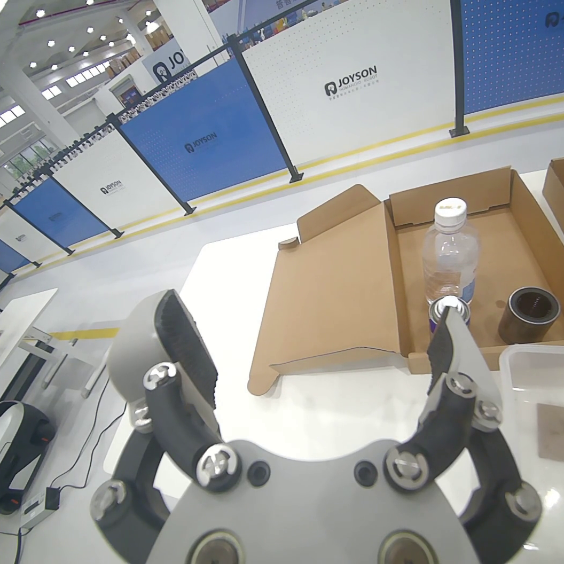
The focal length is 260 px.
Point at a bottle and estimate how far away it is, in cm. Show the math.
Pixel: (451, 241)
Edges: (422, 250), (478, 250)
Apparent size = 478 - 422 = 56 px
Physical size: about 6.0 cm
Distance from the camera = focal length * physical size / apparent size = 260 * 6.0 / 56 = 27.9 cm
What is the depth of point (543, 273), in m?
0.359
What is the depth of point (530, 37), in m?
1.472
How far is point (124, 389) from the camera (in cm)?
8.8
